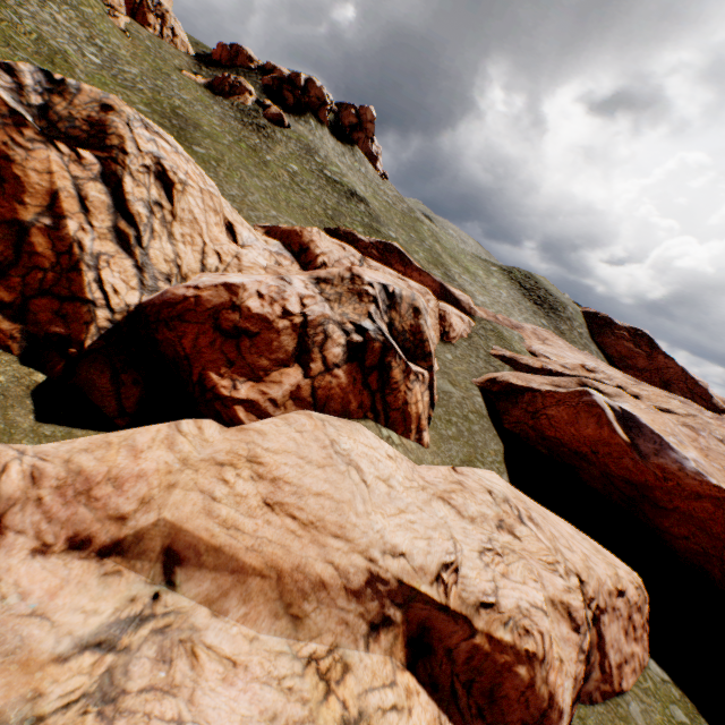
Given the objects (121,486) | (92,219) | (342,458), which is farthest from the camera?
(92,219)

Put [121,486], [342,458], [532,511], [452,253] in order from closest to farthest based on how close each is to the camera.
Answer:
[121,486]
[342,458]
[532,511]
[452,253]

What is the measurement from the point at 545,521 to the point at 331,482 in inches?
409

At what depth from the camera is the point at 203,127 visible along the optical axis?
37812 mm

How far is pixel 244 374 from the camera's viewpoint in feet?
45.9

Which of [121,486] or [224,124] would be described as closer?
[121,486]

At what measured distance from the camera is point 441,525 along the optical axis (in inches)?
492

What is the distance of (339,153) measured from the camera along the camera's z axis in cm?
5878

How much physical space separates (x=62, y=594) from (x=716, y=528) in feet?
98.7

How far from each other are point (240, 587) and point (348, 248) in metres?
24.5

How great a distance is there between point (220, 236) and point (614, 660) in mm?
26387

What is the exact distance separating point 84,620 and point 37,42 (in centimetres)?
4377

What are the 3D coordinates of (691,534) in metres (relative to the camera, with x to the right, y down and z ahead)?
(19.89, 10.37, 21.91)

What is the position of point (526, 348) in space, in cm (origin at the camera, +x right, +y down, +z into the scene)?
(1779, -154, 3941)

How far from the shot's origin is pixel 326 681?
812 cm

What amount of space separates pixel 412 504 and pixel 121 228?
15.7 m

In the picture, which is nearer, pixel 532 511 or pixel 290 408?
pixel 290 408

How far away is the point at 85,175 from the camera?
14.0m

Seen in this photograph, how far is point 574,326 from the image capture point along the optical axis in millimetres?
58500

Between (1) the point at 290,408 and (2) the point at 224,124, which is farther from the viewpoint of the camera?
(2) the point at 224,124

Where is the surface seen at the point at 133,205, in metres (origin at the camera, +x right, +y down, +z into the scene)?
(-9.47, -6.48, 14.97)

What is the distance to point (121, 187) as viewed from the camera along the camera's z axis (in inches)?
583

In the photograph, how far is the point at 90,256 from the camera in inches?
522
